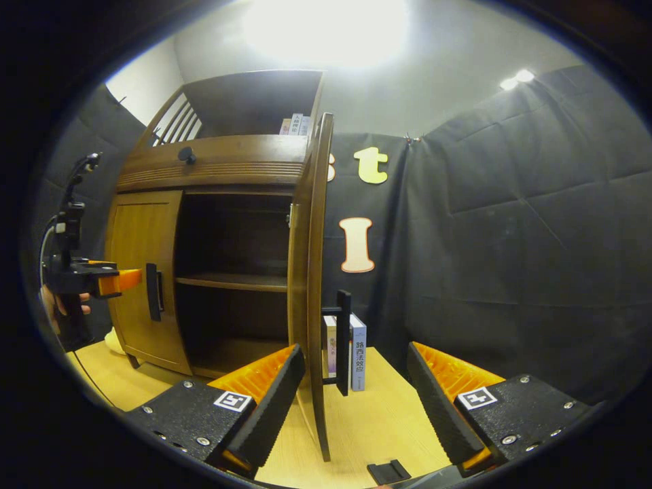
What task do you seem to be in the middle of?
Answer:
Opening or closing a cabinet door
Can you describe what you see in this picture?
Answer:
A wooden cabinet with one door open stands on a light wooden table, with black curtains and cut-out letters behind it, some books nearby, and gripper jaws in front.
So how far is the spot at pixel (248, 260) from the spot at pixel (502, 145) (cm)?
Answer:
around 105.8 centimeters
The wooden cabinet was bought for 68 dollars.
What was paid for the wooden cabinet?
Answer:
68 dollars
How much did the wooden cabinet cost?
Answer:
I can't tell the cabinet's price from the photo.
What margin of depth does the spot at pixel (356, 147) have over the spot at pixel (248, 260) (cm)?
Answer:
around 46.7 centimeters
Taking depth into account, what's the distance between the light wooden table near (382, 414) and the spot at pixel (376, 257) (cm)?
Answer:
around 89.0 centimeters
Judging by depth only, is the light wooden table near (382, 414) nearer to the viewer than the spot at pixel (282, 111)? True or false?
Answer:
true
